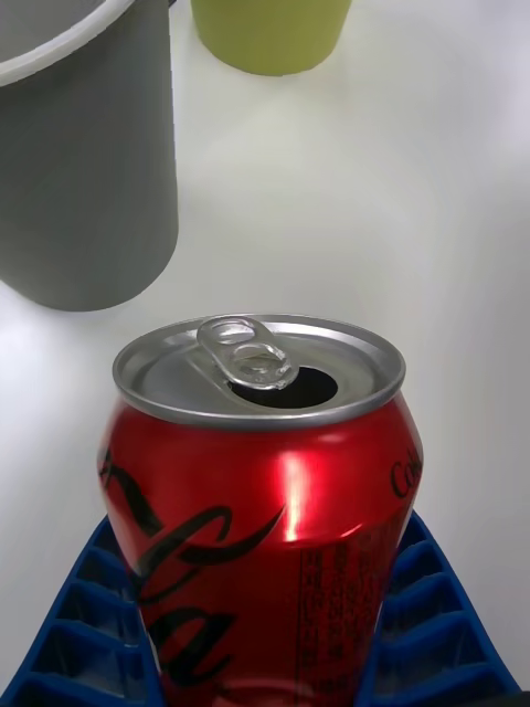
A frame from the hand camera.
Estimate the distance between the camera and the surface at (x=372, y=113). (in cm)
43.4
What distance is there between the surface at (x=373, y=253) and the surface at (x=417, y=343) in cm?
8.9
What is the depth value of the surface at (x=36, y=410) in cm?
32.9
